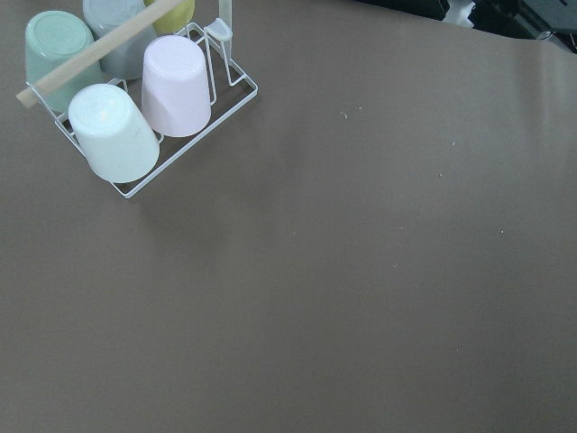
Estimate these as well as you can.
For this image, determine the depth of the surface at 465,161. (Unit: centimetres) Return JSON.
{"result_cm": 61.1}

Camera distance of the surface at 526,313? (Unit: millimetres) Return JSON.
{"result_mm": 574}

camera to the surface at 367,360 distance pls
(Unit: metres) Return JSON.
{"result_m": 0.528}

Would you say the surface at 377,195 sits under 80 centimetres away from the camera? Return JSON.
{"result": true}

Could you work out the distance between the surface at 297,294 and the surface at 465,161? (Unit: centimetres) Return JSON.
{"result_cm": 31.6}

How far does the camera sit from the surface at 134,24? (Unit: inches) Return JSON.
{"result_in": 15.5}

